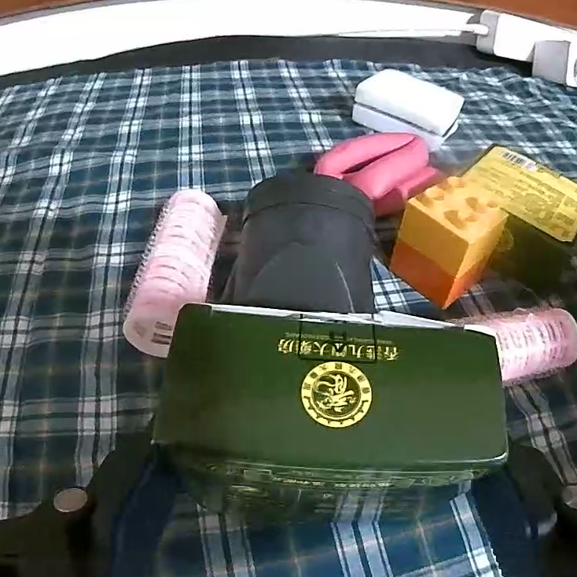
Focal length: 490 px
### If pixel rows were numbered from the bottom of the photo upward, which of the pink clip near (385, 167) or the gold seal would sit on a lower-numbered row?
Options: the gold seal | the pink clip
the gold seal

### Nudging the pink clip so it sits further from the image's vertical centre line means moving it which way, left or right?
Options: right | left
right

